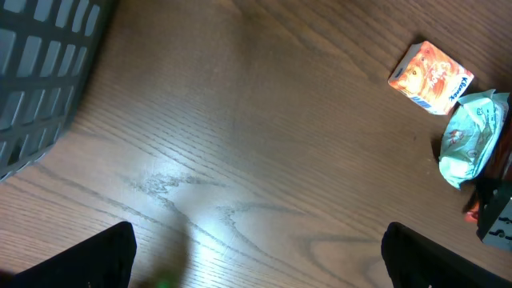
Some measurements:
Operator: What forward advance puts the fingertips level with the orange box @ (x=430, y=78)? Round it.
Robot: 0.21 metres.
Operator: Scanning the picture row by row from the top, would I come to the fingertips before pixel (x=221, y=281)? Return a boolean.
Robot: True.
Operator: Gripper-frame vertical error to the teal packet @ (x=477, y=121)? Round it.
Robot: 0.04 metres down.
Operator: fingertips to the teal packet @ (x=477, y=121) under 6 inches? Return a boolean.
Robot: False
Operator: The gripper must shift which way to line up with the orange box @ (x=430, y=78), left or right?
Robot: Right.
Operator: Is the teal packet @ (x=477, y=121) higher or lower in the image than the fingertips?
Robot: Higher.
